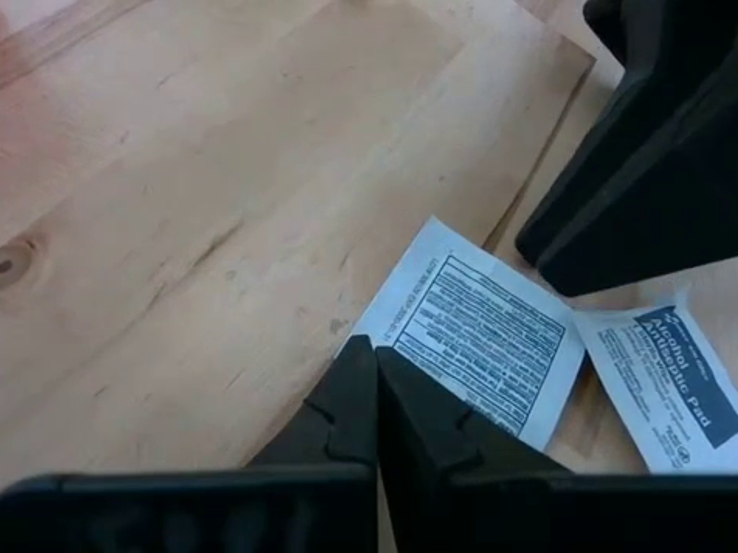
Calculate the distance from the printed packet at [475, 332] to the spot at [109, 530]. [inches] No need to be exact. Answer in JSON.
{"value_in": 4}

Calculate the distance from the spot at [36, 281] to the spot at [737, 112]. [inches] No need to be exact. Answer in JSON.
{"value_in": 5}

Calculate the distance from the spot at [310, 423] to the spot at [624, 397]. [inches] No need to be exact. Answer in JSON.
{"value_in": 3}

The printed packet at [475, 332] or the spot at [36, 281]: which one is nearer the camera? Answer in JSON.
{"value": "spot at [36, 281]"}

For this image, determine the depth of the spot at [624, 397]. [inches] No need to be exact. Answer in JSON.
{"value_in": 5}

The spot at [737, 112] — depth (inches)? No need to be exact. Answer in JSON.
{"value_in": 3}

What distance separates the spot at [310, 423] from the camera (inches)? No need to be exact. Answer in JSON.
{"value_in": 3}

